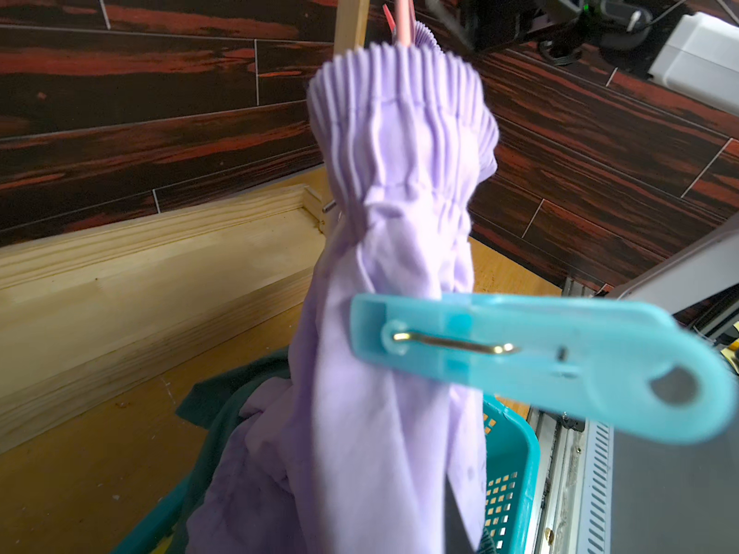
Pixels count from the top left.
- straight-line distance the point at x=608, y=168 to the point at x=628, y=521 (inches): 23
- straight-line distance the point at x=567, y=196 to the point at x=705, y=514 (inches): 22
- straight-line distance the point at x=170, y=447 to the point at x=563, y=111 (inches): 32
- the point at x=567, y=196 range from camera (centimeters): 64
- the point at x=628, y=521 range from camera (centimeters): 35
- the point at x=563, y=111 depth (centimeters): 59
